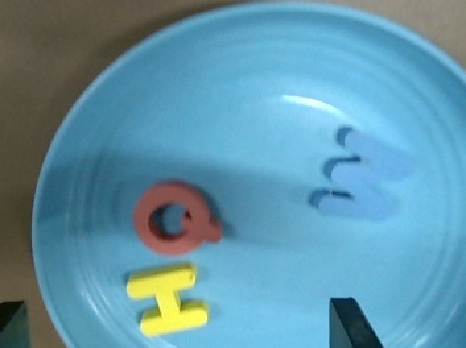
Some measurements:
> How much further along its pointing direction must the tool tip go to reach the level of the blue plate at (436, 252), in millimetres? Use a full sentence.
Moving straight along its axis, the tool tip reaches the level of the blue plate at (436, 252) after 59 millimetres.
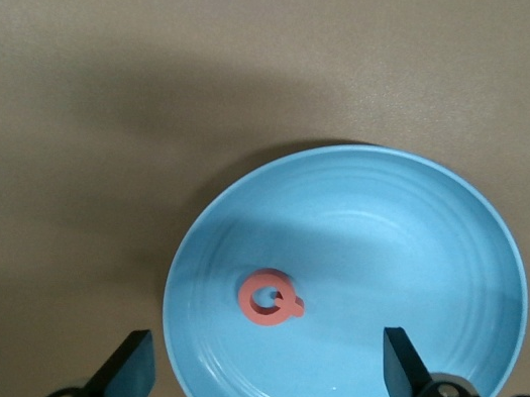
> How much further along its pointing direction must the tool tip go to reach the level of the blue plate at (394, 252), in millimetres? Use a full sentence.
Moving straight along its axis, the tool tip reaches the level of the blue plate at (394, 252) after 62 millimetres.
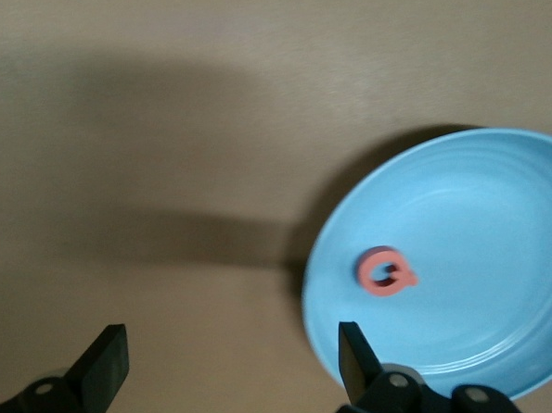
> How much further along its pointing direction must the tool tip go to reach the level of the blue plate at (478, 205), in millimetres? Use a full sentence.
Moving straight along its axis, the tool tip reaches the level of the blue plate at (478, 205) after 64 millimetres.
